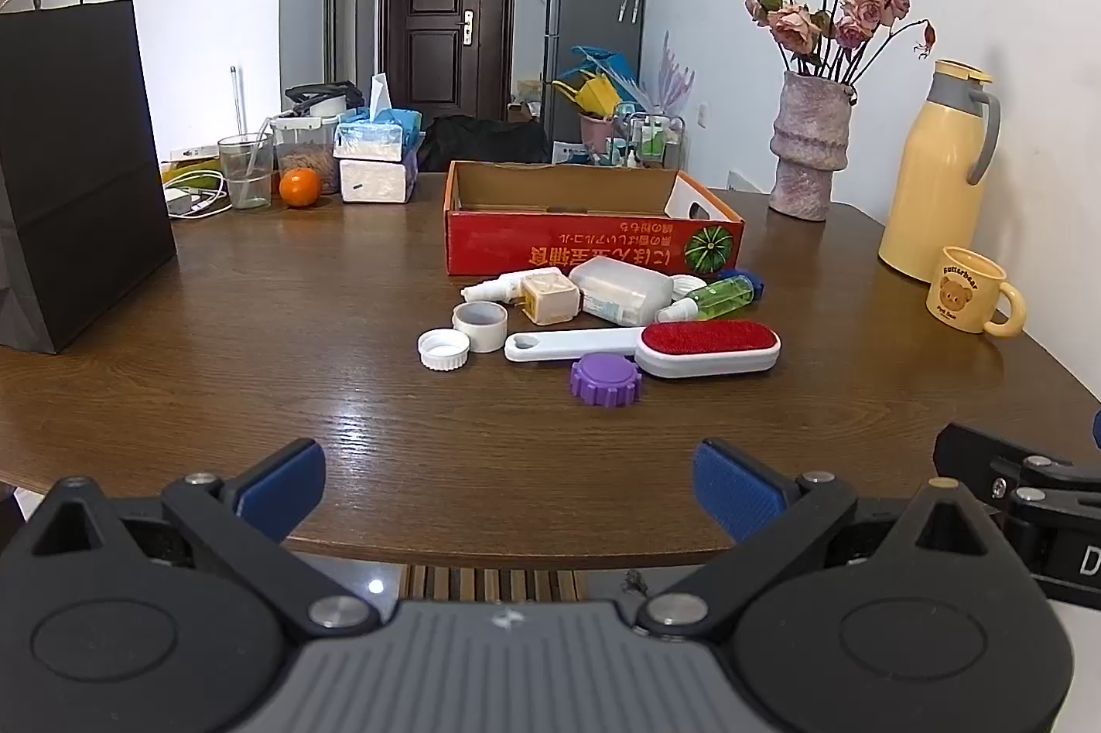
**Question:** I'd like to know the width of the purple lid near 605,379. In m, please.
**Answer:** 0.053 metres.

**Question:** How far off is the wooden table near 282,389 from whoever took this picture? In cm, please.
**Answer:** 42.1 centimetres.

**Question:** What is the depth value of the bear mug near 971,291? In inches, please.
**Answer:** 20.5 inches.

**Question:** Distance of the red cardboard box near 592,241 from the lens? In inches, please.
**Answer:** 23.7 inches.

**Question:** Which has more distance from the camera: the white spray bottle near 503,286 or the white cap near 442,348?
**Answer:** The white spray bottle.

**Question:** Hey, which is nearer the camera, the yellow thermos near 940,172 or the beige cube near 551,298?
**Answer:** The beige cube.

